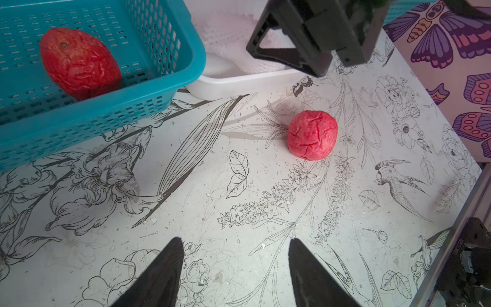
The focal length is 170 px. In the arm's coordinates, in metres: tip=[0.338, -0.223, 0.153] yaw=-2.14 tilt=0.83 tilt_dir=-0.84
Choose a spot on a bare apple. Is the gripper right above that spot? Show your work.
Bare apple: pixel (313, 134)
Spot straight below the gripper: (207, 227)
Gap right in the image ≈ 0.130 m
Gap up in the image ≈ 0.110 m
Image right, in the arm's axes = (cos(yaw), sin(yaw)) = (cos(-2.14), sin(-2.14)) = (-0.539, -0.842)
Image up, in the arm's axes = (-sin(yaw), cos(yaw)) = (0.842, -0.539)
Move = gap right × image right + gap up × image up = 0.130 × (-0.539, -0.842) + 0.110 × (0.842, -0.539) = (0.023, -0.169) m
Target = tip + move = (0.338, -0.223) + (0.023, -0.169) = (0.361, -0.392) m
Distance to move = √(0.023² + (-0.169)²) = 0.171 m
Lined up (within 0.02 m)? 0.171 ≥ 0.02, so no
